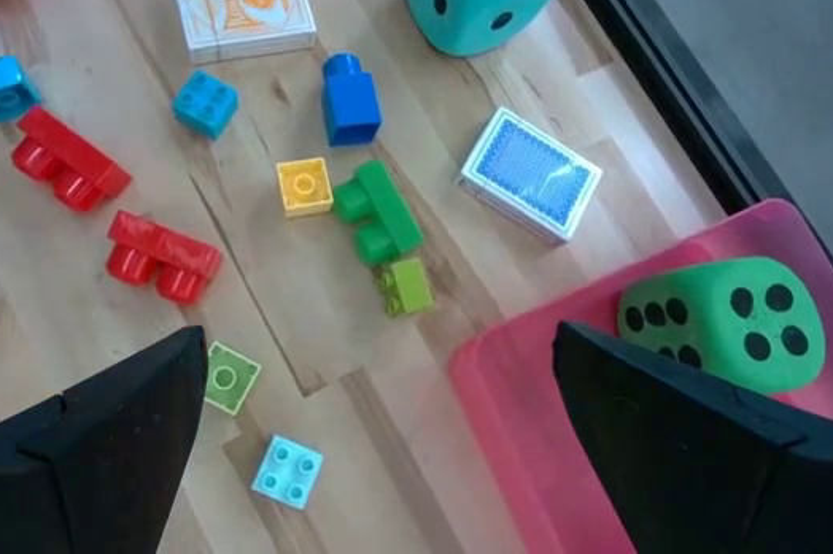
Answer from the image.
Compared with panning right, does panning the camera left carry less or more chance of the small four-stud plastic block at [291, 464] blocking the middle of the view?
More
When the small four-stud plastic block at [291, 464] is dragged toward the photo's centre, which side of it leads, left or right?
Right
